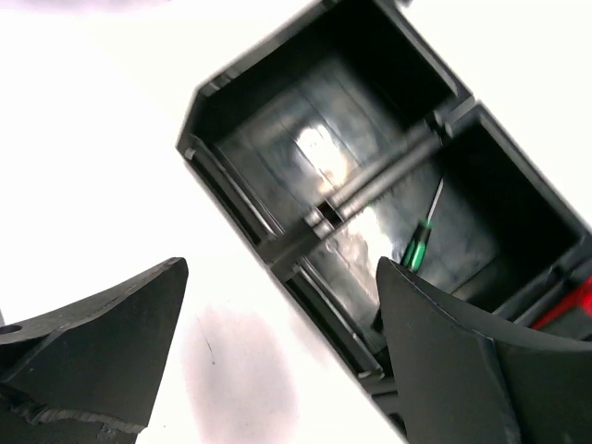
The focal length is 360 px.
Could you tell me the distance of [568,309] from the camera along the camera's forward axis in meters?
0.203

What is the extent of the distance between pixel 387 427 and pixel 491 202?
0.656ft

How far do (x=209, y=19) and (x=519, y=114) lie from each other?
288mm

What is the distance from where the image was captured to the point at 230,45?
12.74 inches

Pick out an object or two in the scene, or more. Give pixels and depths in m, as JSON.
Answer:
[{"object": "black tray", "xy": [230, 112], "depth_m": 0.280}, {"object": "matching green-marked screwdriver", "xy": [417, 247], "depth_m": 0.296}]

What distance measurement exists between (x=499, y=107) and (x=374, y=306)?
204mm

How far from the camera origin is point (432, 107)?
26.4 cm

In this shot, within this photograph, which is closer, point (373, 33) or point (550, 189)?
point (550, 189)

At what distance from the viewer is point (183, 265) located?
14.8cm

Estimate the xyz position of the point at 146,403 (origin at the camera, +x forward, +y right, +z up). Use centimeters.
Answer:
(11.2, -4.7, -5.5)

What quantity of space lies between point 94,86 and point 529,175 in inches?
14.06

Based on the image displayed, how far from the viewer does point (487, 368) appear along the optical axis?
2.55 inches

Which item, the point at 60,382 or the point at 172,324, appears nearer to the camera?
the point at 60,382

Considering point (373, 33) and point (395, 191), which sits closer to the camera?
point (373, 33)

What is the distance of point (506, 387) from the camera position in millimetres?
59

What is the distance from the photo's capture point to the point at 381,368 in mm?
253

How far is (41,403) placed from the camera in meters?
0.066

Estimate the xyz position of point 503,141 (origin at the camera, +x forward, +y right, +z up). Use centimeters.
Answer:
(23.1, 13.3, 5.5)
